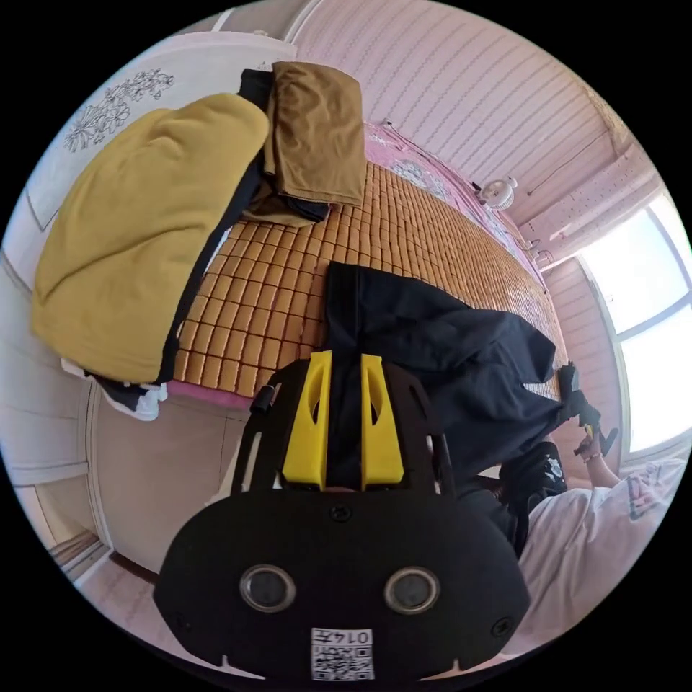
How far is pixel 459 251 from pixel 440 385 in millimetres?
486

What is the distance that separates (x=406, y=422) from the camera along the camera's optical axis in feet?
0.257

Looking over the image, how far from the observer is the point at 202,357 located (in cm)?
21.4

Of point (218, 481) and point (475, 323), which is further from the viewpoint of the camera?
point (218, 481)

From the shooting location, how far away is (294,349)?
259mm

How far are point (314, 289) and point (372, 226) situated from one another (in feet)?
0.779

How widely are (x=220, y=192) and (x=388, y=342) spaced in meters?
0.270

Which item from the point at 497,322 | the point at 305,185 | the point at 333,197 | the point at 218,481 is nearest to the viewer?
the point at 305,185

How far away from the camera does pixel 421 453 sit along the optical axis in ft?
0.217

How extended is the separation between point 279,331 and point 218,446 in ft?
1.953

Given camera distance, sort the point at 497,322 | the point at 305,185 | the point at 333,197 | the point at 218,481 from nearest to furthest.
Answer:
the point at 305,185 < the point at 333,197 < the point at 497,322 < the point at 218,481

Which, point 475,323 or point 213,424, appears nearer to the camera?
point 475,323

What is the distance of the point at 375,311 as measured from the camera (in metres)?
0.304

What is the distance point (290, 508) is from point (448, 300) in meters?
0.425

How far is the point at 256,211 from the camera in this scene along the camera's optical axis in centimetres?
27.4

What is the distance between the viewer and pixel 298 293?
0.929ft

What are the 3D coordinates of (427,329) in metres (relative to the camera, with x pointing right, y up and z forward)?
(0.128, 0.036, 0.309)

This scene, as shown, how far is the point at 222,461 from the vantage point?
563mm

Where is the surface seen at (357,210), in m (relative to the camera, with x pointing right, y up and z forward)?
(0.021, 0.324, 0.399)

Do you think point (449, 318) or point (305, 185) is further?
point (449, 318)

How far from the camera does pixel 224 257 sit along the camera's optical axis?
0.257 metres

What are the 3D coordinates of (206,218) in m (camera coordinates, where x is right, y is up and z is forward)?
(-0.132, 0.124, 0.136)

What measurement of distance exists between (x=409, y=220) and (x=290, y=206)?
352 mm
